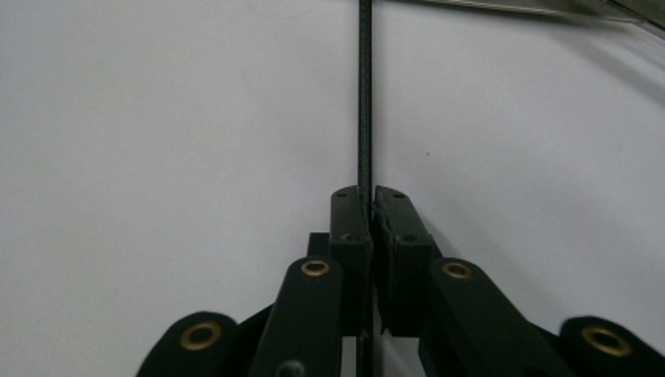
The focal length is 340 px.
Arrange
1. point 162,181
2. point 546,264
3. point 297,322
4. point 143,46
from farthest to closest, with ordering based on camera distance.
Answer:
point 143,46 > point 162,181 > point 546,264 > point 297,322

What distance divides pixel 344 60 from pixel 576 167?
9.2cm

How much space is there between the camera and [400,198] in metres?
0.093

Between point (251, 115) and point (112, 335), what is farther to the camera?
point (251, 115)

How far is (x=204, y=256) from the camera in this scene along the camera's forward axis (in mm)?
109

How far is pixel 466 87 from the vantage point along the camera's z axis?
0.129 m

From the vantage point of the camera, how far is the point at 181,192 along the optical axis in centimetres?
11.9

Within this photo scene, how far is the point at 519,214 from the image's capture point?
10.7 centimetres

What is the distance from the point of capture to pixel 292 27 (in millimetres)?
148

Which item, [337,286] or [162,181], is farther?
[162,181]

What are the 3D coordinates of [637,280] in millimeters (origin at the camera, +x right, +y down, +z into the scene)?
(88, 26, 97)

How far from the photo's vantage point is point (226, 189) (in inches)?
4.67

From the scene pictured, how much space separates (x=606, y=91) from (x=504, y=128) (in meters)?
0.041

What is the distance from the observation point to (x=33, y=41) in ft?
0.512

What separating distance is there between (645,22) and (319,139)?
0.452 ft

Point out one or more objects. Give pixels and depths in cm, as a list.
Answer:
- chopstick (364, 95): 12.9 cm

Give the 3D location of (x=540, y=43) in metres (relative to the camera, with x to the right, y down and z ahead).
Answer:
(0.083, -0.058, 0.134)
